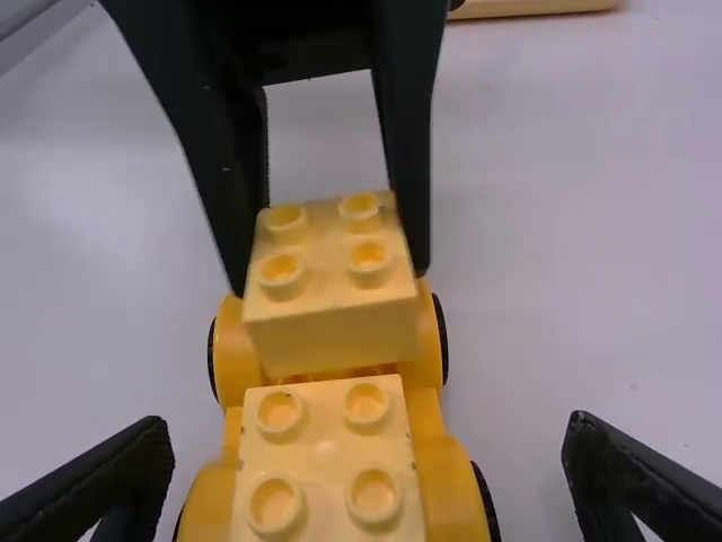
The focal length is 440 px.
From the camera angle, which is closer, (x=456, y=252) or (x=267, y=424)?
(x=267, y=424)

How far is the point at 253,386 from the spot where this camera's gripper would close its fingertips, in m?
0.030

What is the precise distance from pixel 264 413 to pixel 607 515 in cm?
6.6

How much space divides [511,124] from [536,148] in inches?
0.98

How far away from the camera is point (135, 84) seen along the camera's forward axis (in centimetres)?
29.6

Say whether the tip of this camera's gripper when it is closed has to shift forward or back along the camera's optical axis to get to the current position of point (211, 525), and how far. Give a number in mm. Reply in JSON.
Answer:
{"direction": "back", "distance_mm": 18}

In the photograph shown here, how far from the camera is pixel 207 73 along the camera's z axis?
8.4 centimetres

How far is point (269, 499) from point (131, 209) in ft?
0.553

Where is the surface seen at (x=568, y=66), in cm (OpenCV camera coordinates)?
(13.0, -13.3, 27.8)

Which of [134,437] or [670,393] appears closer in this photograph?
[134,437]

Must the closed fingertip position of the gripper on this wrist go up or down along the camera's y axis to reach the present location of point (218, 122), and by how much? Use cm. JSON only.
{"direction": "up", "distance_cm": 6.5}

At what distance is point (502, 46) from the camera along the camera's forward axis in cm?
30.4

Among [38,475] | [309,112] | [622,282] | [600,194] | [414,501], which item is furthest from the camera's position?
[309,112]

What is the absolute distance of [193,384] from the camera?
0.445 ft

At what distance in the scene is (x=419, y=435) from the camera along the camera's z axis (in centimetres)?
9.4

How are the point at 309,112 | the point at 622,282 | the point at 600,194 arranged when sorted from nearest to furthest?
1. the point at 622,282
2. the point at 600,194
3. the point at 309,112

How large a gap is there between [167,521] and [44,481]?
0.053 metres

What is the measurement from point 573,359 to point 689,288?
0.055 meters

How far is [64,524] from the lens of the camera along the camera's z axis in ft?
0.208

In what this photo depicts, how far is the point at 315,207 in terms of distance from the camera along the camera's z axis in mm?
100

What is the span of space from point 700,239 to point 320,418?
16.4 cm

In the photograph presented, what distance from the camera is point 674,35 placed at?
0.302m

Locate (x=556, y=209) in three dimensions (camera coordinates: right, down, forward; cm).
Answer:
(8.1, -2.8, 18.3)

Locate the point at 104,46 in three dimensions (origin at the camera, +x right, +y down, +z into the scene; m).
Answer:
(-0.206, -0.183, 0.349)

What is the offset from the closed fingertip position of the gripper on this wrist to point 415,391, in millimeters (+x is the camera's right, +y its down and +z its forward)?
(12, -8, 9)

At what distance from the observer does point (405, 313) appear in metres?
0.082

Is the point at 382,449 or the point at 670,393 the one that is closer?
the point at 382,449
